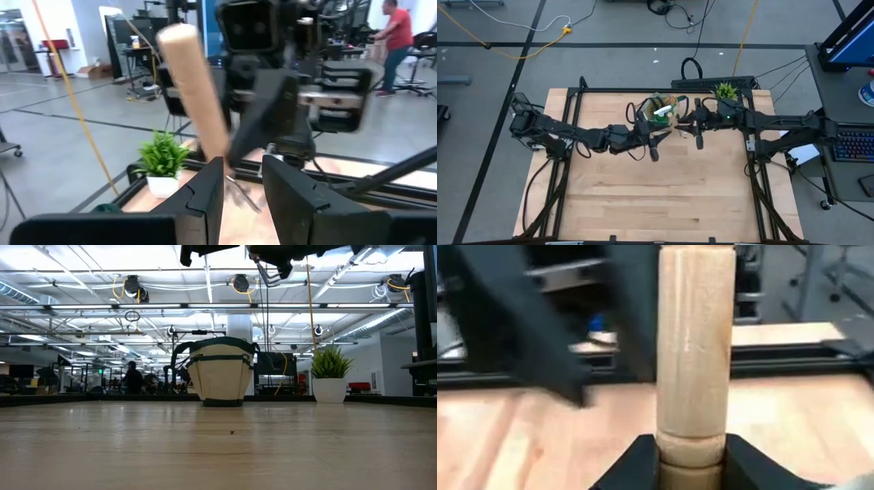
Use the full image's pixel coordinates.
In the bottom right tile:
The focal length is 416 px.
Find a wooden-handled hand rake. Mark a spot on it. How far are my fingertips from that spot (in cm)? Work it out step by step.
Where the fingertips would meet: pixel (684, 452), depth: about 10.9 cm
Wooden-handled hand rake: pixel (696, 314), depth: about 9.1 cm
Forward = object depth - fingertip depth = 9.1 - 10.9 = -1.8 cm
Right of the fingertips: about 0.1 cm
Down from the fingertips: about -3.3 cm
Distance = sqrt(forward^2 + right^2 + down^2) = sqrt((-1.8)^2 + 0.1^2 + (-3.3)^2) = 3.8 cm
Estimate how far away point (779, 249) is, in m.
3.934
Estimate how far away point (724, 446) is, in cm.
9.5
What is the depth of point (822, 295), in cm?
307.3
